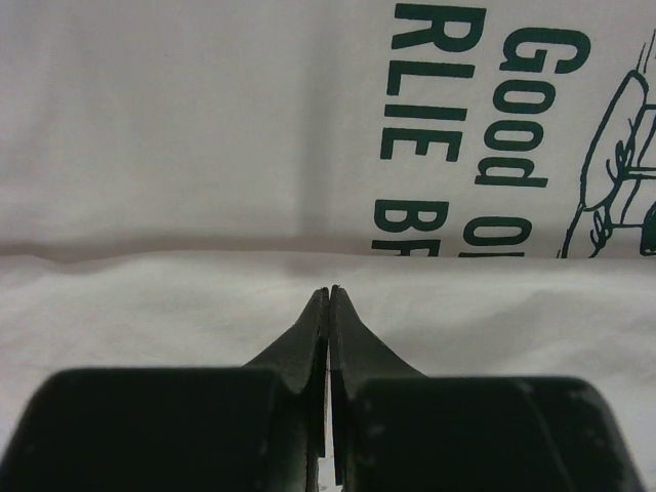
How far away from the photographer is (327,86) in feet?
0.462

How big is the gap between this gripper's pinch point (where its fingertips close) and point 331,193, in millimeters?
42

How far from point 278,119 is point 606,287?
159 millimetres

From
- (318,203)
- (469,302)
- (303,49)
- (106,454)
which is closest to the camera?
(106,454)

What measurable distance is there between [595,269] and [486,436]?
0.176 metres

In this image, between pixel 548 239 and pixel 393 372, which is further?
pixel 548 239

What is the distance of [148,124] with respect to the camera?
144mm

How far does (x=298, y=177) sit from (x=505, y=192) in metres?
0.084

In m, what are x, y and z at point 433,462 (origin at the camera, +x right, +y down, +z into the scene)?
(0.007, 0.016, 0.029)

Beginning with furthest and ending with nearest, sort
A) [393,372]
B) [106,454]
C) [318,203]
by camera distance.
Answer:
[318,203] → [393,372] → [106,454]

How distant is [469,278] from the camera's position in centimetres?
17.3

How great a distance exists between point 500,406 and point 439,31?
0.135m

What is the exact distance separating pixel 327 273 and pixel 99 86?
0.107 meters

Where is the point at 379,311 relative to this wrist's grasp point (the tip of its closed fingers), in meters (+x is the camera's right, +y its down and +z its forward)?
(0.023, 0.010, 0.034)

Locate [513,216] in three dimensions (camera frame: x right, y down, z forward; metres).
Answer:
(0.075, -0.013, 0.169)

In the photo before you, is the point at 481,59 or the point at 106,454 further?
the point at 481,59

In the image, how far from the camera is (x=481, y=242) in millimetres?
173

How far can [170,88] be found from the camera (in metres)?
0.139

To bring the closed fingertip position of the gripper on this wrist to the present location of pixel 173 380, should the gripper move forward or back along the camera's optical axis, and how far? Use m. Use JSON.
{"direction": "back", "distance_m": 0.116}

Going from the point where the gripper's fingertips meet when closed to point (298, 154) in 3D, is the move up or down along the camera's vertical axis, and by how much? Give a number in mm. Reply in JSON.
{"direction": "up", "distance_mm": 54}

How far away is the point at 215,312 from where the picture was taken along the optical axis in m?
0.178

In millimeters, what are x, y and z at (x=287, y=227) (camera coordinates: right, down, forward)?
(-19, -8, 166)

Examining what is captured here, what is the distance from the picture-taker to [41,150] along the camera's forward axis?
0.147 metres

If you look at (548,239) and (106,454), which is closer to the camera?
(106,454)

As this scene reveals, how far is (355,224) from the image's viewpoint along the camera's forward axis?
0.549 ft

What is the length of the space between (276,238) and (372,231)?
0.133 ft

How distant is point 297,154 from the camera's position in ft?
0.498
